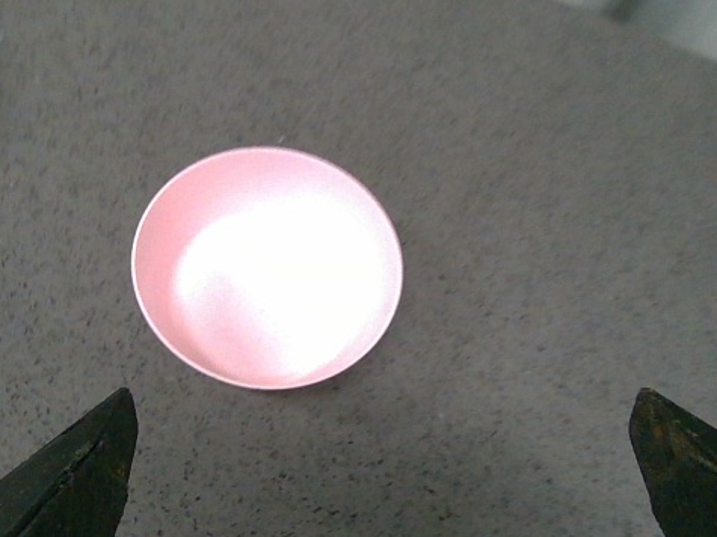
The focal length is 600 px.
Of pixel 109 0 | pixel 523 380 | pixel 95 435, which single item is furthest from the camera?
pixel 109 0

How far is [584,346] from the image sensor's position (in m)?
0.334

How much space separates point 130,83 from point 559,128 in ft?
0.900

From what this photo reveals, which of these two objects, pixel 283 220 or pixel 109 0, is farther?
pixel 109 0

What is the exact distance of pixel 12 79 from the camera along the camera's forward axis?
0.332m

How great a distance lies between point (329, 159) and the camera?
0.354 m

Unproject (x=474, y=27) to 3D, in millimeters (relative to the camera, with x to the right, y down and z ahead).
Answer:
(83, -172, 434)

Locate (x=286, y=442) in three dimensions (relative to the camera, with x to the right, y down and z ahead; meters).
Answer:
(-0.034, 0.081, 0.278)

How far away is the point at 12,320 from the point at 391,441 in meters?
0.189

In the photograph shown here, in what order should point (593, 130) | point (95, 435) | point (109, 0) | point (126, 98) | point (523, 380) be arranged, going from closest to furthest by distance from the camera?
point (95, 435) → point (523, 380) → point (126, 98) → point (109, 0) → point (593, 130)

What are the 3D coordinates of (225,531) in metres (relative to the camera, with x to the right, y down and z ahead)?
(-0.058, 0.115, 0.258)

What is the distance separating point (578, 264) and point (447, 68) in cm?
15.8

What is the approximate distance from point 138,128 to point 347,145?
122 mm

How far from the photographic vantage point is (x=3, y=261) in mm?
286

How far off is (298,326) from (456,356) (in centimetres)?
8.4

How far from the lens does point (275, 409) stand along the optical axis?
284 millimetres

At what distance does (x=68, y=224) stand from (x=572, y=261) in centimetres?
28.1

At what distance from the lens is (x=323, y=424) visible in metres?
0.285

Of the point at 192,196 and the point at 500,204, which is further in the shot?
the point at 500,204

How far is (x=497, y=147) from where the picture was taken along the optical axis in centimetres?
38.6

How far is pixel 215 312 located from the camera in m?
0.295

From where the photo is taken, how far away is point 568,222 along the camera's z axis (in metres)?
0.371
